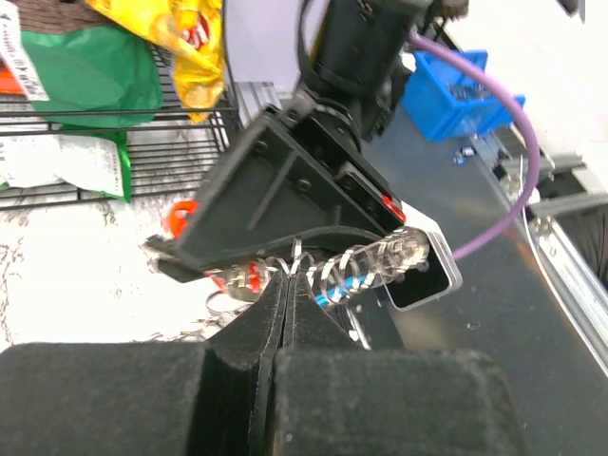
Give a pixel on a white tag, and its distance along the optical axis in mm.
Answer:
(422,277), 232 mm

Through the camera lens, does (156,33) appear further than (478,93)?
No

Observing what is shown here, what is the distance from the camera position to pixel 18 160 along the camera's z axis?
0.435 metres

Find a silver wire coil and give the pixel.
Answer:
[366, 267]

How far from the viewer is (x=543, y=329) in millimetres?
627

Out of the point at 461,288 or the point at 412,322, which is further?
the point at 461,288

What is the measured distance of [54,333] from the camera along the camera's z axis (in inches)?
17.19

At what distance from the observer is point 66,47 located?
0.340 m

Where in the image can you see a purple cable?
[532, 161]

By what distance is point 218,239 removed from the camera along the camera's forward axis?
0.149 meters

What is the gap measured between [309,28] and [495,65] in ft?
7.260

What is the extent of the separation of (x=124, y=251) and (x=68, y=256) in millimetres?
68

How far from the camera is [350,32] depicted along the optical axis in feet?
0.703

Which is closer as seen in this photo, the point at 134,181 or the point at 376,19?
the point at 376,19

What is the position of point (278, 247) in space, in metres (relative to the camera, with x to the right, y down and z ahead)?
(-0.012, 0.007, 0.166)

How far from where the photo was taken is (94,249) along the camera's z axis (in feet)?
1.636

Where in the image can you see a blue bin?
(456,91)

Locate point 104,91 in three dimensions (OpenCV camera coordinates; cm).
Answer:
(-21.5, -15.0, 39.3)

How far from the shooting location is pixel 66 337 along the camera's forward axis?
43.8cm

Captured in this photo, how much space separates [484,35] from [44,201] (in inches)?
106.44

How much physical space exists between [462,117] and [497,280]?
33.2 cm
